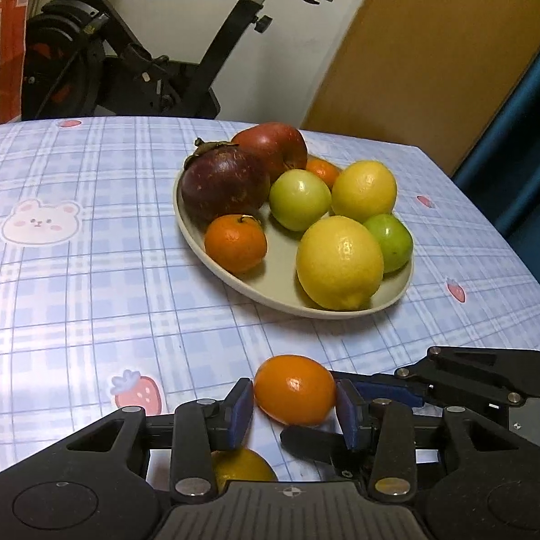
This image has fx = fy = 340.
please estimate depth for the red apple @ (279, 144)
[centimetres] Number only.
24.9
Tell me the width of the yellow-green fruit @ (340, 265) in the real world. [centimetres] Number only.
5.5
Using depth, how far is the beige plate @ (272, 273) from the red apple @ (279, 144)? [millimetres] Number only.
106
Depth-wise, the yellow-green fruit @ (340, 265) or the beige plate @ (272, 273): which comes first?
yellow-green fruit
